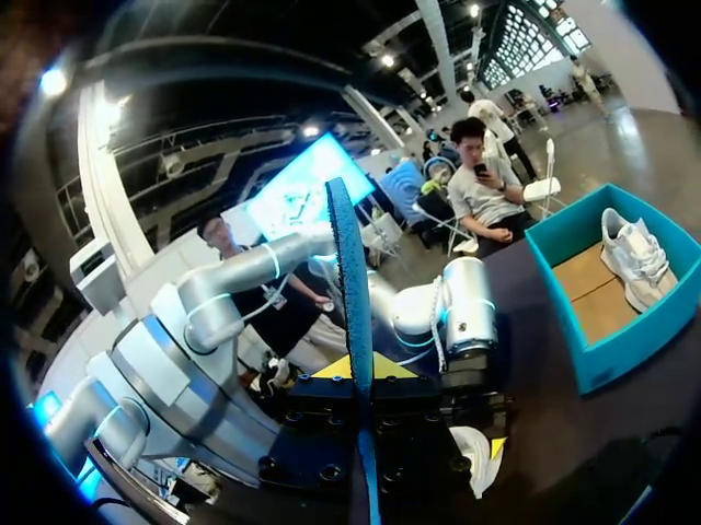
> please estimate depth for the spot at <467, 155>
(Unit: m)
approximately 1.143 meters
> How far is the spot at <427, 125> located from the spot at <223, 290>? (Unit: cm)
approximately 673.0 centimeters
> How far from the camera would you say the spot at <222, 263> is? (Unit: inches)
approximately 18.6 inches
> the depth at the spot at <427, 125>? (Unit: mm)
approximately 5393 millimeters
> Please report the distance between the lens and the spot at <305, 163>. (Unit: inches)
approximately 68.8 inches
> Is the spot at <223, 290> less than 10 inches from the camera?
nope
